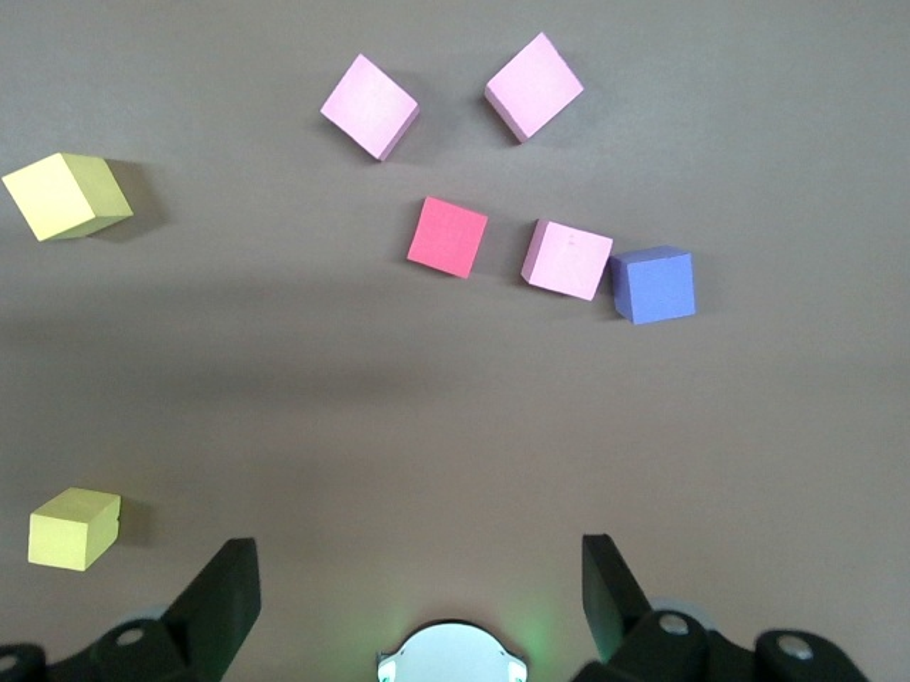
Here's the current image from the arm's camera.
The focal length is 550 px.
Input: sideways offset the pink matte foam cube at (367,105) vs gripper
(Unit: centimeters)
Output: 6.4cm left
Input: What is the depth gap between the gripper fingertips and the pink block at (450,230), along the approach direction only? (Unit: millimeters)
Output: 358mm
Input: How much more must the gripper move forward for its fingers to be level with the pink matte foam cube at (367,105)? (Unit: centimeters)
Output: 33.8cm
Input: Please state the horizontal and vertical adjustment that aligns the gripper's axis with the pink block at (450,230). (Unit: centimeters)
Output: 0.7cm right; 12.2cm up
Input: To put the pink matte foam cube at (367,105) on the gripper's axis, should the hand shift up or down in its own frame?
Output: up
